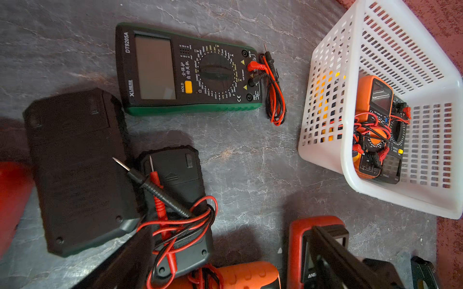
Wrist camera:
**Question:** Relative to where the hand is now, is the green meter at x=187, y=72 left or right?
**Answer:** left

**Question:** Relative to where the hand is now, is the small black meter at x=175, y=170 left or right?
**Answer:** left

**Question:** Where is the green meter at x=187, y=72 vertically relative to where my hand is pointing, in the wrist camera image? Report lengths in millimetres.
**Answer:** 72 mm up

